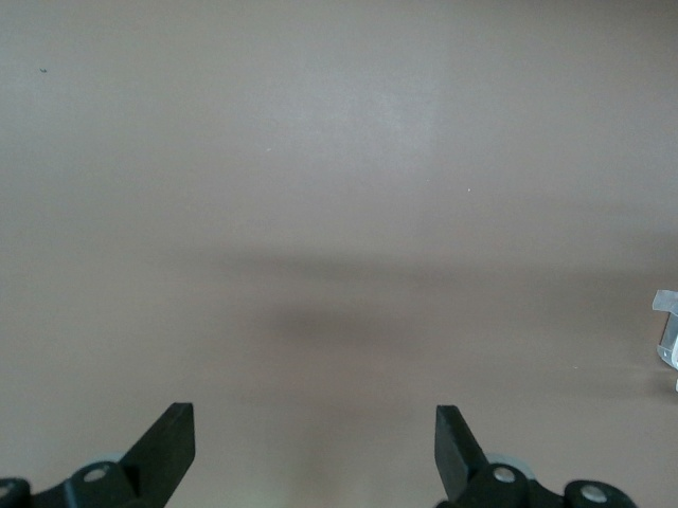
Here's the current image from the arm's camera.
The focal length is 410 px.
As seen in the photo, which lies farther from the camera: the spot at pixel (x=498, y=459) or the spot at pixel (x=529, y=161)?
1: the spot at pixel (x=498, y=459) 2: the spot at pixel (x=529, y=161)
1: the spot at pixel (x=498, y=459)
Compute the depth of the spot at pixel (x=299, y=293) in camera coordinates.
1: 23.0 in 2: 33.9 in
1: 23.0 in
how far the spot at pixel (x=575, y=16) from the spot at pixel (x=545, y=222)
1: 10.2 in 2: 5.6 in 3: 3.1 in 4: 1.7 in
1: 10.2 in
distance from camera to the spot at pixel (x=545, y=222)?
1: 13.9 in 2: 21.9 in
2: 21.9 in
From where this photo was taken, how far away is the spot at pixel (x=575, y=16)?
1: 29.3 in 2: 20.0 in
2: 20.0 in
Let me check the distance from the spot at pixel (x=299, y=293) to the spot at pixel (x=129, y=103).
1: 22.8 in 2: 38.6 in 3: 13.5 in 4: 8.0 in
3: 13.5 in
